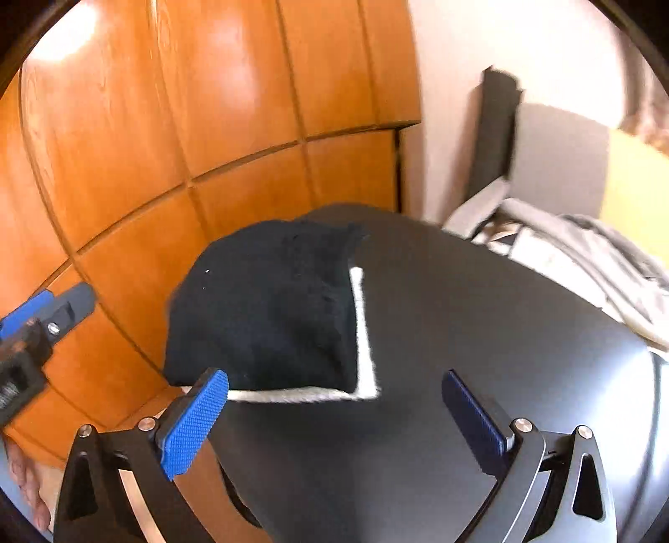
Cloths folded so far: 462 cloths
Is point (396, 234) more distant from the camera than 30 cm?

Yes.

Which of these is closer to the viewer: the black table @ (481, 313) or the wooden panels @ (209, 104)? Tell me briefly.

It's the black table.

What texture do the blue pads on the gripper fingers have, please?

A fine grid of small bumps

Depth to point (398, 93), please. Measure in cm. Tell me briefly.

About 94.7 cm.

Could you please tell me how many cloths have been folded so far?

462 cloths

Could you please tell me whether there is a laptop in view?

No, there isn't.

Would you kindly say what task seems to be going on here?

Folding or stacking cloths

